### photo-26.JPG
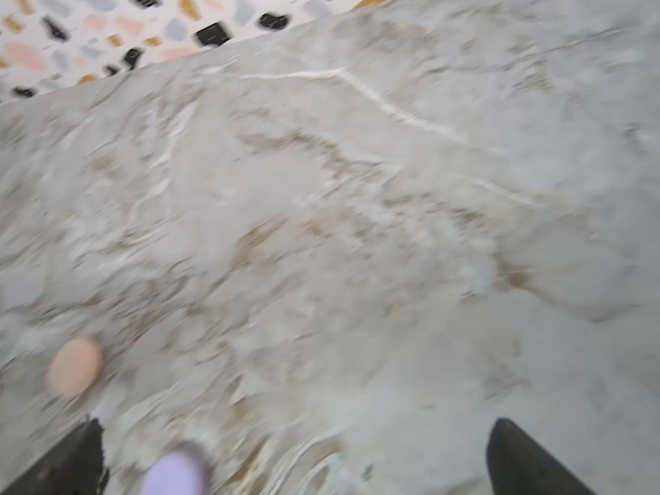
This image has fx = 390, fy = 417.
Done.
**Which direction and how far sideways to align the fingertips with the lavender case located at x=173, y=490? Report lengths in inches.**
3.5 inches left

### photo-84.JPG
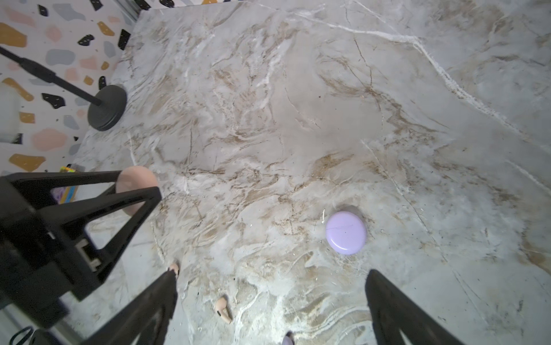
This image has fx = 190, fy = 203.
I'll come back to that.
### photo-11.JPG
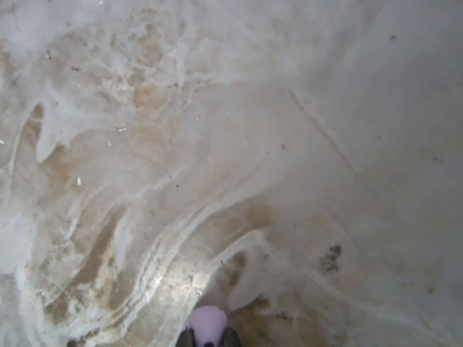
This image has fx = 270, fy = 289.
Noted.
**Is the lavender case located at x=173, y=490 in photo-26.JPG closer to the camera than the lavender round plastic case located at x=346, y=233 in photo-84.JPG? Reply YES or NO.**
NO

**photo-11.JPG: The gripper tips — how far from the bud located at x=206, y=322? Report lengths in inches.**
0.3 inches

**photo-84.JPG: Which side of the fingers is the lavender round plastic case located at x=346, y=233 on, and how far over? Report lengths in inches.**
3.8 inches right

